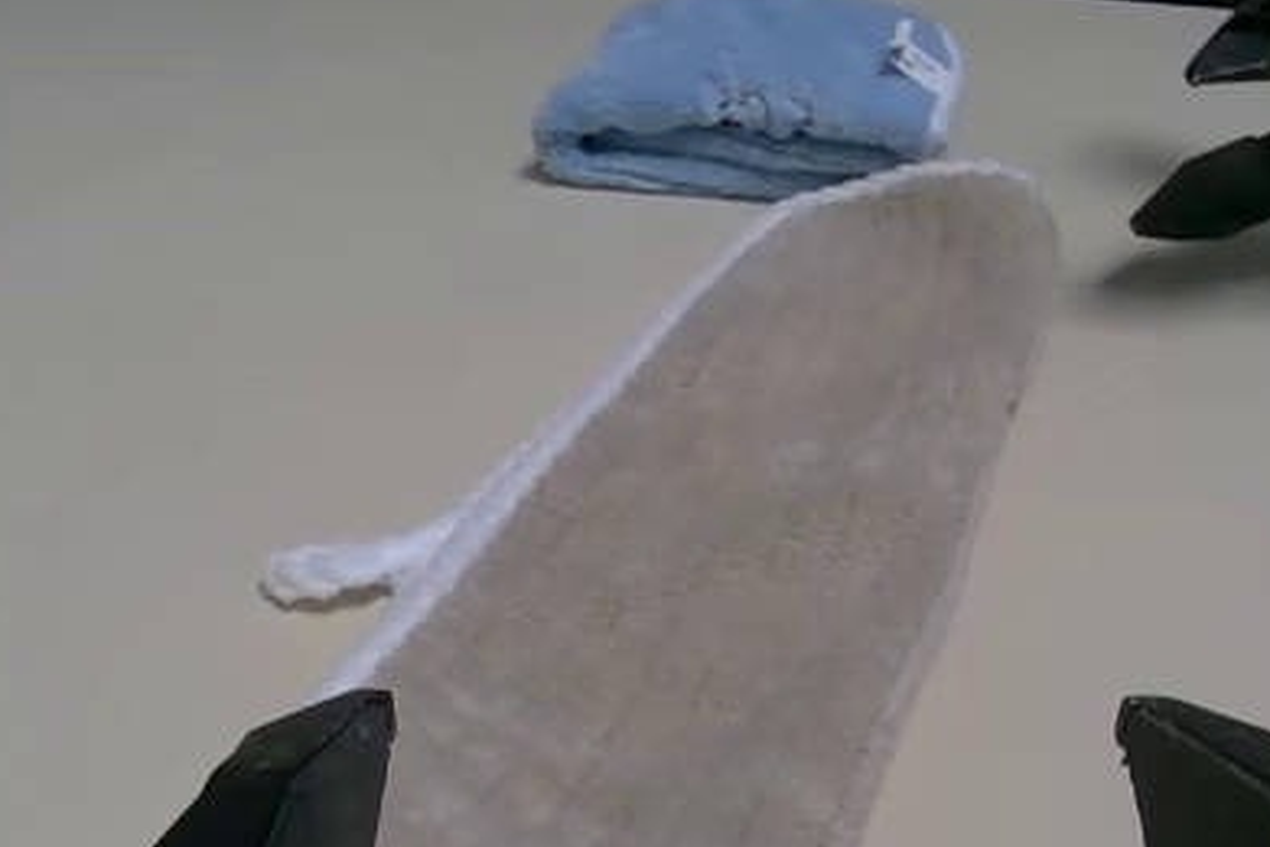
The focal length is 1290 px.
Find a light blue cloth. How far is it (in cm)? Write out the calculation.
Pixel: (724, 89)
Opposite edges: (568, 78), (951, 105)
Size in pixels = √((951 - 568)² + (105 - 78)²) = 384 px
True size ≈ 15.0 cm
Depth = focal length × true size / size in pixels = 1290 × 15.0 / 384 = 50.4 cm
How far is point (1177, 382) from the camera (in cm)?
39.4
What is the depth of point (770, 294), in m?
0.431
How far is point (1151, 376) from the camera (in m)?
0.398
